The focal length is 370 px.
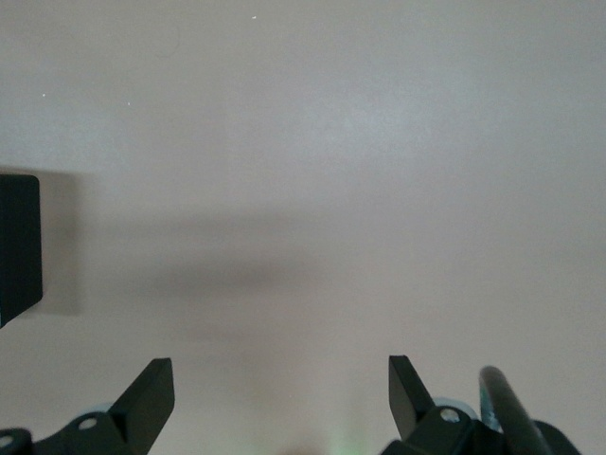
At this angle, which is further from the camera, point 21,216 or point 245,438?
point 245,438

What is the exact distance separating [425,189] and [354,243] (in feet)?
0.48

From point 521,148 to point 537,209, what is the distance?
0.11 metres

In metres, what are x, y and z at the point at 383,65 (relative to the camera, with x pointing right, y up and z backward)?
(0.124, 0.257, -0.574)

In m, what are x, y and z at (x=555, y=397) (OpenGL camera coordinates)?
(0.461, -0.311, -0.669)

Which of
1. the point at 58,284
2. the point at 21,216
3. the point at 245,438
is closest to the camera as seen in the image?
the point at 21,216

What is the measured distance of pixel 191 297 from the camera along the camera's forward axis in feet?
2.14

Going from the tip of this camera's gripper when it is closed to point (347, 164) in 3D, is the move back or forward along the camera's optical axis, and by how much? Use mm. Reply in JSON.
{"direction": "forward", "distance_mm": 439}

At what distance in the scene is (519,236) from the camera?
0.62 m

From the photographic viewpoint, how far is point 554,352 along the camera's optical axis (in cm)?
65.3

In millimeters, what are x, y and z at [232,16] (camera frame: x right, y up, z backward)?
(-114, 331, -566)

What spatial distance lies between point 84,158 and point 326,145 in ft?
1.33

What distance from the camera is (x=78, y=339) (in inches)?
26.41

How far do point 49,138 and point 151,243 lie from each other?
0.24 meters

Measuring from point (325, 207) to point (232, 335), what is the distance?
0.29m

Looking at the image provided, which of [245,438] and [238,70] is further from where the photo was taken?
[245,438]

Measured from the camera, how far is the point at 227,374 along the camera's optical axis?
0.68m

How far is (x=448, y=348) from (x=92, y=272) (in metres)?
0.65

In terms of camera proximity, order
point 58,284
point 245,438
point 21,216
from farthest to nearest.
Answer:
point 245,438
point 58,284
point 21,216

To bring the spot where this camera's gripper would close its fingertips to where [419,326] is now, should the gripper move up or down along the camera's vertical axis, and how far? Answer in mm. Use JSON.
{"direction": "down", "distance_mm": 114}

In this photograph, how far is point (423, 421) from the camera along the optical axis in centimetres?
10.8

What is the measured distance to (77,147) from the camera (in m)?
0.61

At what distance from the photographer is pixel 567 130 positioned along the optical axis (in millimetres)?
585

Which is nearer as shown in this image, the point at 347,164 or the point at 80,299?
the point at 347,164

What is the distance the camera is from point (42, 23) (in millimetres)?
575

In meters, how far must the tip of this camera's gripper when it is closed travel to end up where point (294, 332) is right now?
0.51

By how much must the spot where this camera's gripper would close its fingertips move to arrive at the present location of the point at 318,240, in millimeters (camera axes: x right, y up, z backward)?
(33, 40, -463)
